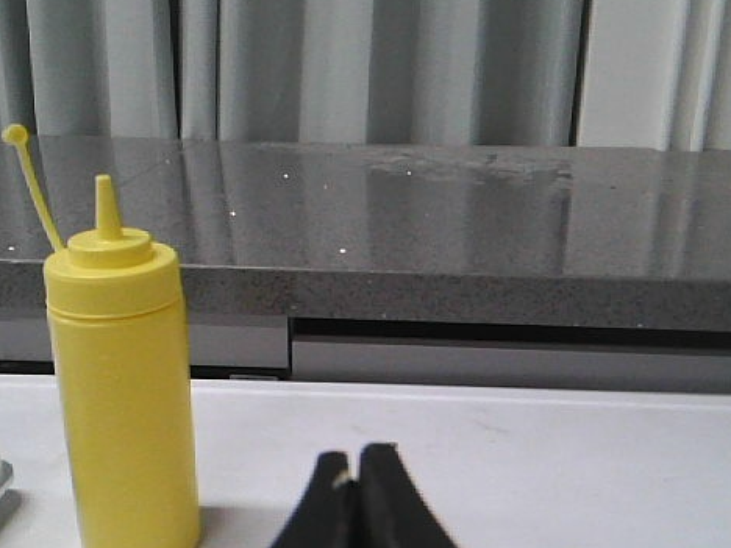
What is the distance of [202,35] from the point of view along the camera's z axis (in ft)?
3.69

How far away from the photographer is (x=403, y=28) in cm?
115.1

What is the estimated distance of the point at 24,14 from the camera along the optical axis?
3.790ft

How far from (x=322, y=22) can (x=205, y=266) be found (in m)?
0.69

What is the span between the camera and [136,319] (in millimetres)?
348

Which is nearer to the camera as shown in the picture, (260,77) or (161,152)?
(161,152)

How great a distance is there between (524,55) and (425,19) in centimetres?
15.5

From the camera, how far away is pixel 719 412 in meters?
0.56

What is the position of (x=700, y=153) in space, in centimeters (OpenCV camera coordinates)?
(46.5, -16.6, 108.7)

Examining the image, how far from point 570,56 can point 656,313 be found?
65.7 cm

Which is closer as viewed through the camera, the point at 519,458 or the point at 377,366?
the point at 519,458

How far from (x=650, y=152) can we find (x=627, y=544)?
79.0 cm

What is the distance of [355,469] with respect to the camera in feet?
1.33

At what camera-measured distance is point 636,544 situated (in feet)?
1.38

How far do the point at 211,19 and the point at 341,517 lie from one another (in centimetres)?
113.1

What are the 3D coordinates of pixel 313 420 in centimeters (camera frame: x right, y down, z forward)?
(-3.8, 10.5, 54.8)

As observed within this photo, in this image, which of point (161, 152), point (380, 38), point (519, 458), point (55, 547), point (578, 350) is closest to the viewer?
point (55, 547)

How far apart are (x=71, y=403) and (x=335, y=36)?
2.944ft

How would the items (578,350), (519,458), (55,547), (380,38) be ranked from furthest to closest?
(380,38) → (578,350) → (519,458) → (55,547)

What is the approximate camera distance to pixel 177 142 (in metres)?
1.14

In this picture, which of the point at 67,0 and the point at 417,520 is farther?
the point at 67,0

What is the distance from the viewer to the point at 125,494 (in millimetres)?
372

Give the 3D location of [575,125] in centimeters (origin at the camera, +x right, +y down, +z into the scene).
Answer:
(31.3, -22.1, 116.2)
